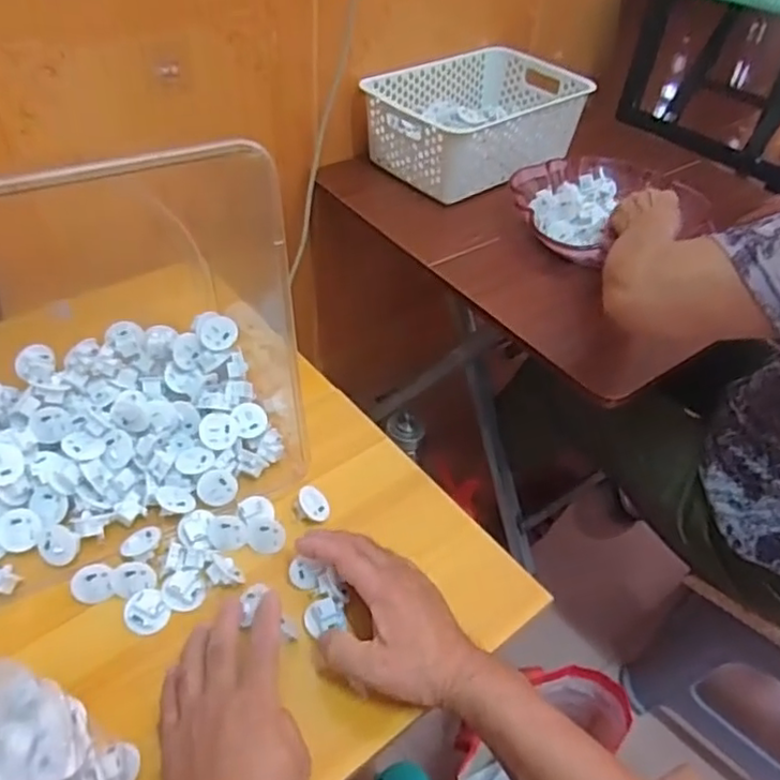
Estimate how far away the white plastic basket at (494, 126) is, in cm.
100.4
